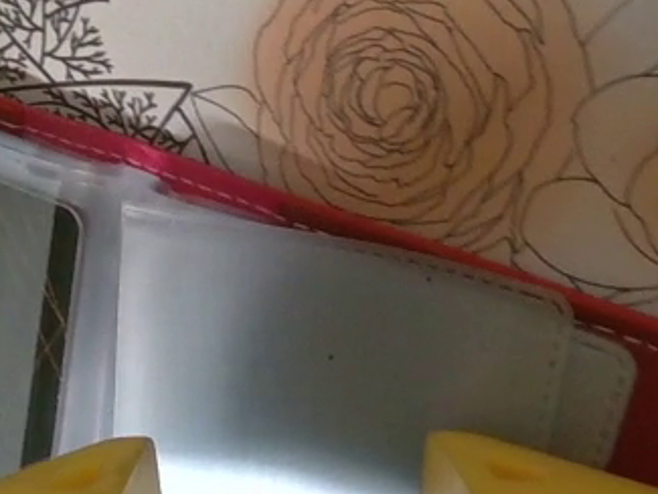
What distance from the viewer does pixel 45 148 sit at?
110 millimetres

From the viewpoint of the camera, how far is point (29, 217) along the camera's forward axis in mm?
109

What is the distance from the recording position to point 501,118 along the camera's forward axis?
89 millimetres

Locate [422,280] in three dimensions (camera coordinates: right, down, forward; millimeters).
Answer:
(11, 4, 95)

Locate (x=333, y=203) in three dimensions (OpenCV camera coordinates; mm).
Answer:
(0, -6, 100)

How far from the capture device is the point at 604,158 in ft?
0.281

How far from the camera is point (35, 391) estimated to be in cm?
11.6

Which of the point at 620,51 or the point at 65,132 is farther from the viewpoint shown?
the point at 65,132

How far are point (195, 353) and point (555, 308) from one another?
47 mm

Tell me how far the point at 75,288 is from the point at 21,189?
16 mm

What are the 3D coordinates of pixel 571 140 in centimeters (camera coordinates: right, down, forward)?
(2.6, -1.2, 8.7)

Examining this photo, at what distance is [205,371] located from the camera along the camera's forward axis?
108mm

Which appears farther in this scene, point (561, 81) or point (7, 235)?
point (7, 235)

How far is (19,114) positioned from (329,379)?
2.34 inches

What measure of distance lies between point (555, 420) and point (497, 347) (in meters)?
0.010

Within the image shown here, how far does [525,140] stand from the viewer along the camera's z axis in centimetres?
8.9

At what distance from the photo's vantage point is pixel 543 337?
9.2 centimetres

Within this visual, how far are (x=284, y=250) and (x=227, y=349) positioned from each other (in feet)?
0.054

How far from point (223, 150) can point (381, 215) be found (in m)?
0.023

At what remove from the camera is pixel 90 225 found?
0.351ft

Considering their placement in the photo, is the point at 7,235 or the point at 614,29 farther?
the point at 7,235
